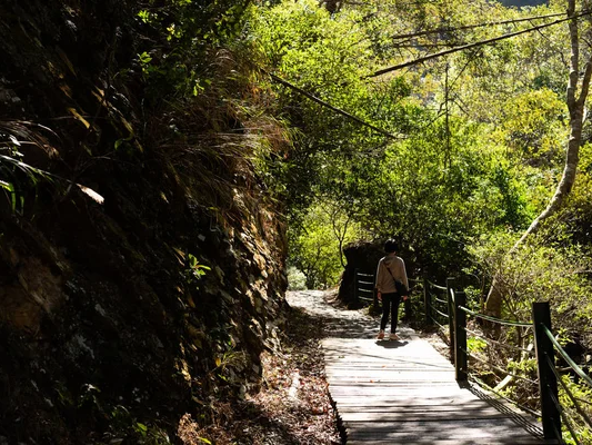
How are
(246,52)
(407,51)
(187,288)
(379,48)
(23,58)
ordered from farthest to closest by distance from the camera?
(407,51), (379,48), (246,52), (187,288), (23,58)

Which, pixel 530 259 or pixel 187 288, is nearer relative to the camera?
pixel 187 288

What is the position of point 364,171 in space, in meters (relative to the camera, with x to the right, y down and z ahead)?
(1.85, -1.36, 15.78)

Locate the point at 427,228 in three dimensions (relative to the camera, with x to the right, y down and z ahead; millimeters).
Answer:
(3648, 170, 16405)

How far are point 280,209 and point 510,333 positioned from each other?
15.4ft

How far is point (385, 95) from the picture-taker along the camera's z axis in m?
17.6

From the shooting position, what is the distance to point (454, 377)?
25.7 ft

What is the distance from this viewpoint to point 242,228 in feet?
25.7

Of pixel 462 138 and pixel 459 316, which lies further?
pixel 462 138

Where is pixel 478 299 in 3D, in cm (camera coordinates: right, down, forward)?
(495, 210, 1604)

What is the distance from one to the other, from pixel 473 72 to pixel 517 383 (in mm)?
11924

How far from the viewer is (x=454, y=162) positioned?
17.6 m

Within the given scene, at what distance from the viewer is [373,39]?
14643 millimetres

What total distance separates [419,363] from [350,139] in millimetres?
4858

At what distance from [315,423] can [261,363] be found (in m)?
0.96

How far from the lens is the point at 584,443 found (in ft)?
22.7

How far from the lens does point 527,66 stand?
43.9 meters

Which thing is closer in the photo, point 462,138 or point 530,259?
point 530,259

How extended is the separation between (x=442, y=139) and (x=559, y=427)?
14196 mm

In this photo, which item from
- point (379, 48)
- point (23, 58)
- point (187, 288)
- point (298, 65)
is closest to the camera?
point (23, 58)

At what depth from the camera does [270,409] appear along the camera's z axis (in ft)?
19.5

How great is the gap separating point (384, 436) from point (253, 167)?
4.24 m

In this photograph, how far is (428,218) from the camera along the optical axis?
1633cm
